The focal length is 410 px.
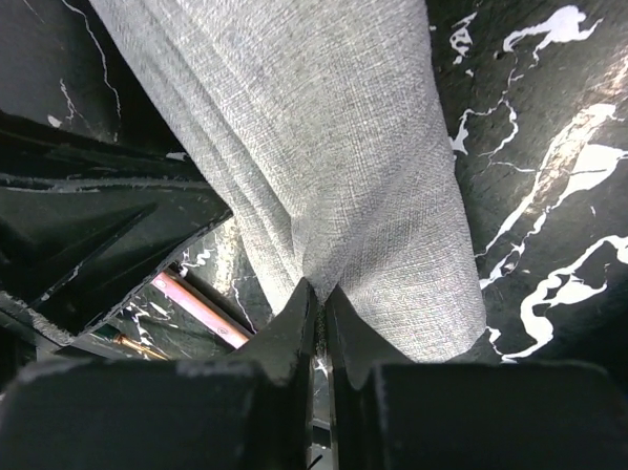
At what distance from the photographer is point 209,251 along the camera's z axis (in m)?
0.210

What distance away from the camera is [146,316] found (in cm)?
26.9

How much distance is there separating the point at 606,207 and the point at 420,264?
6.9 centimetres

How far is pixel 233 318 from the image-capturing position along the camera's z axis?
245mm

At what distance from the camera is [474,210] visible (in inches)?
6.13

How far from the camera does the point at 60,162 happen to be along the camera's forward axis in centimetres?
12.3

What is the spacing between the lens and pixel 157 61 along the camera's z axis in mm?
138

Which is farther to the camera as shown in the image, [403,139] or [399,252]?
[399,252]

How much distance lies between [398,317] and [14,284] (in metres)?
0.127

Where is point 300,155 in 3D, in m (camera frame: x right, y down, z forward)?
(-0.004, -0.026, 0.136)

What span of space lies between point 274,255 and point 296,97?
0.227 ft

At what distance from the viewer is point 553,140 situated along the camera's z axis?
131 mm

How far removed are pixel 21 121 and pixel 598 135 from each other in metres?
0.180

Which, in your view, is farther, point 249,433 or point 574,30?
point 574,30

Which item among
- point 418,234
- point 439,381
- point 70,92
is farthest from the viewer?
point 70,92

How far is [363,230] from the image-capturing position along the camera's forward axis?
135mm

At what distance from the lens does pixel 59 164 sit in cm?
12.2

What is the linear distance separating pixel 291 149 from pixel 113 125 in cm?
8.5

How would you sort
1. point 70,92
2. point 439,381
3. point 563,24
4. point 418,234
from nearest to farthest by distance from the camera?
point 439,381 → point 563,24 → point 418,234 → point 70,92

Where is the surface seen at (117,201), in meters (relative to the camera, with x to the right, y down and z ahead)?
(-0.065, -0.011, 0.137)

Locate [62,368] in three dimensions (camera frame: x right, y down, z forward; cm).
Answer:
(-2.1, 1.1, 3.5)

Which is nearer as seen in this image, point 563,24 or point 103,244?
point 563,24

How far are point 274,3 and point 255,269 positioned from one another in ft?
0.345
